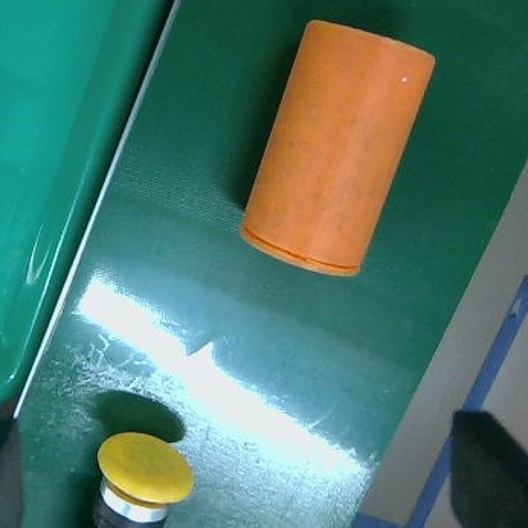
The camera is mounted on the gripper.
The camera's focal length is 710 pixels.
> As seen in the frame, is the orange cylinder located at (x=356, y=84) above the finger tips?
Yes.
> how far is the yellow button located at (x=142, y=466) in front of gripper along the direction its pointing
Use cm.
11.2 cm ahead.
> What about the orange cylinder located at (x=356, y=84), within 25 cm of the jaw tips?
yes
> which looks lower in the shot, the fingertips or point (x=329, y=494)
Point (x=329, y=494) is lower in the shot.
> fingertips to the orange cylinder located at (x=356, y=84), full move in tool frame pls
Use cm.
Move the gripper 4.6 cm to the right, 7.9 cm up and 8.2 cm forward.
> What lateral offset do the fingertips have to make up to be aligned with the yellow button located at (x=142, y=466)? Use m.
0.026 m to the left.
